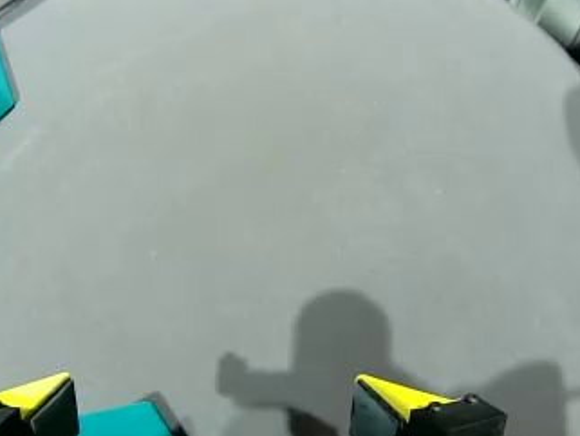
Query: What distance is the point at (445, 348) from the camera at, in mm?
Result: 272 mm
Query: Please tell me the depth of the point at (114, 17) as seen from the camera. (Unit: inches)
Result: 17 in
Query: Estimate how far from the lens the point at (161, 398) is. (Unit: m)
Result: 0.27 m
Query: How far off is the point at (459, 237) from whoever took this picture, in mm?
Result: 303 mm
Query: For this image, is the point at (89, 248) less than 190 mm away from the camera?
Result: no
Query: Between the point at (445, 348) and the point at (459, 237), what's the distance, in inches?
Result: 4 in
